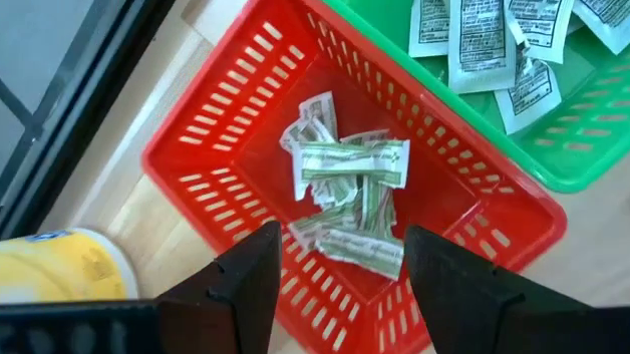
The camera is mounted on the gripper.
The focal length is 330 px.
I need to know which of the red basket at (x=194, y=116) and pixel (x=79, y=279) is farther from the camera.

pixel (x=79, y=279)

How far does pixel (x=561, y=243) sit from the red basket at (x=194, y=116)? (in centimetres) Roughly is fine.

20

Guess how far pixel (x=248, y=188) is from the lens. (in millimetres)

202

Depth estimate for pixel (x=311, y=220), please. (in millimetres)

181

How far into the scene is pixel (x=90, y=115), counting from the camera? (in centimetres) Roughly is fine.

24

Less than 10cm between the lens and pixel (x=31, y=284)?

No.

